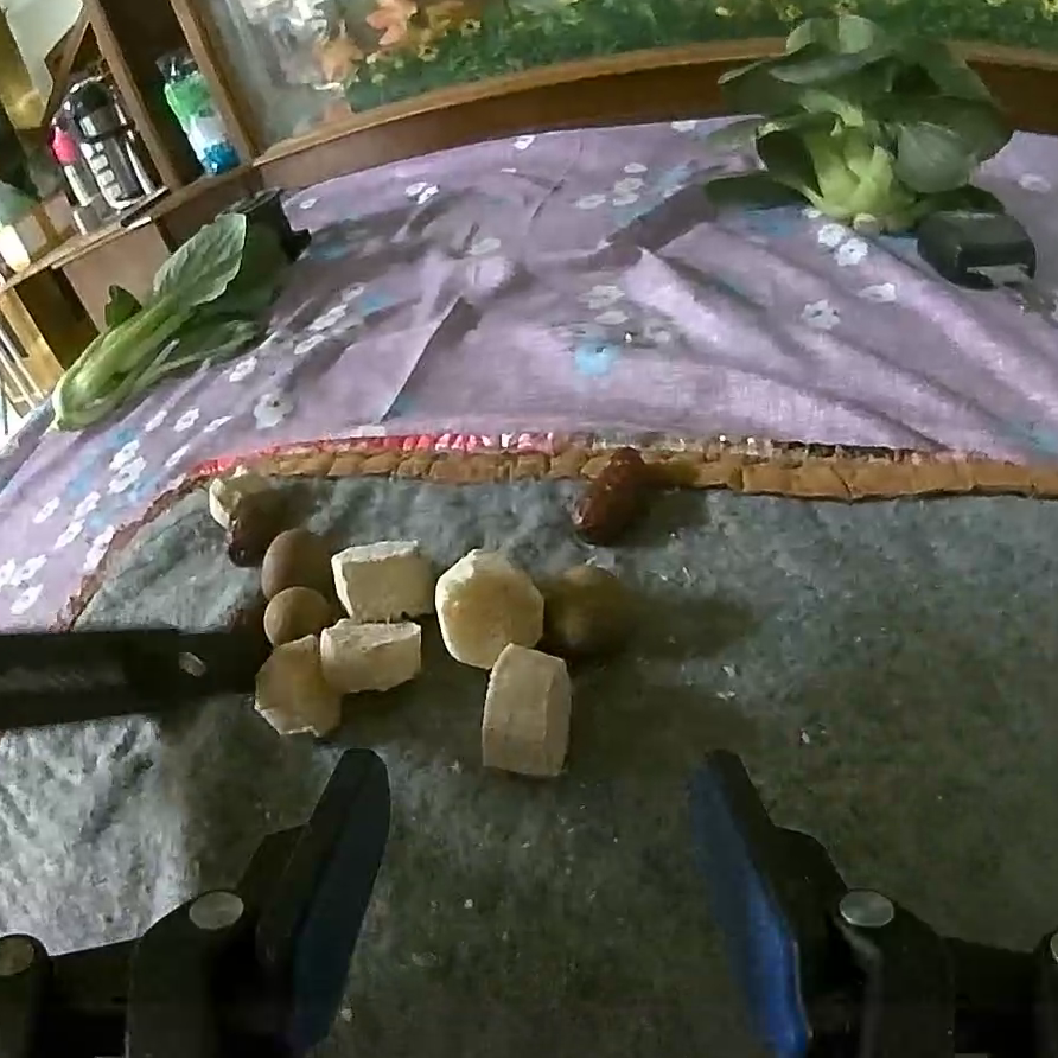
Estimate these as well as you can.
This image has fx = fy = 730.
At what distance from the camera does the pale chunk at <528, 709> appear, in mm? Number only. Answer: 157
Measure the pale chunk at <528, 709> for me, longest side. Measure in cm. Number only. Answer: 2.8
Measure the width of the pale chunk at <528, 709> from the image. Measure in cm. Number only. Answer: 2.0
